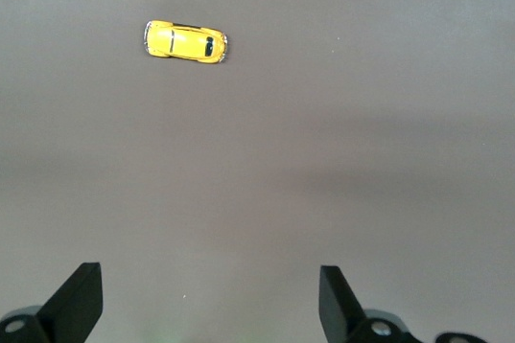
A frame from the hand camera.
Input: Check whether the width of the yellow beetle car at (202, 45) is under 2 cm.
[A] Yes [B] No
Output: B
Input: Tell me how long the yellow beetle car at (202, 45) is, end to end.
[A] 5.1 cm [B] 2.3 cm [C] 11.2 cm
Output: C
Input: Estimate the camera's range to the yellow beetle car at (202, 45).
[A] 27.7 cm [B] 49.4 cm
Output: B
